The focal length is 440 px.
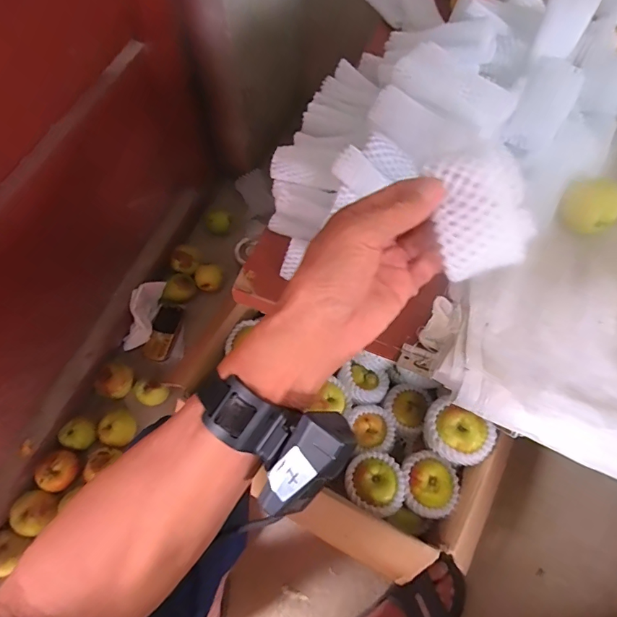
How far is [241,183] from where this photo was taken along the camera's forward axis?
1.043m

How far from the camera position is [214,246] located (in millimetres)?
937

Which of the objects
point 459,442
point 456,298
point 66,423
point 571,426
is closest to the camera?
point 571,426

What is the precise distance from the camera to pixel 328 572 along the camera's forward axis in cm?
73.2

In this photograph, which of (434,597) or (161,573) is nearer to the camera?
(161,573)

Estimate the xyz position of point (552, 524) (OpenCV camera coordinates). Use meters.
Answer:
(0.429, 0.381, 0.765)

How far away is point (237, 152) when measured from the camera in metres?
0.982

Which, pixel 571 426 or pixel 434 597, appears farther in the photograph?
pixel 434 597

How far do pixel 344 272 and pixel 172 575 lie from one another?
22.0 cm

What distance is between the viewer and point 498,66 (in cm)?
54.9

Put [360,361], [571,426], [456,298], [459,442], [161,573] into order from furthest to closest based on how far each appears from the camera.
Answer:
[360,361] > [459,442] > [456,298] > [571,426] > [161,573]

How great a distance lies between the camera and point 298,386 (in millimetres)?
275

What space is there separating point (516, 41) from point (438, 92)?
0.700ft

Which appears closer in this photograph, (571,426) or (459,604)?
(571,426)

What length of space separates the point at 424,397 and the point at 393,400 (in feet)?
0.153

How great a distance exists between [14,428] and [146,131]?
1.747 ft

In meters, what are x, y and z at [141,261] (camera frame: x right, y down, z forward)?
(-0.340, -0.095, 0.885)

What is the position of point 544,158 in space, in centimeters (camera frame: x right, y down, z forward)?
(28.6, -18.1, 52.7)

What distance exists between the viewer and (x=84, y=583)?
10.24 inches

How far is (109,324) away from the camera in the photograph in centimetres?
83.9

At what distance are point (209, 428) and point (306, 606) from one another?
23.29 inches

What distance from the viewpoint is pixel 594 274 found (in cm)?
51.8

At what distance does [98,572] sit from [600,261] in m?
0.587
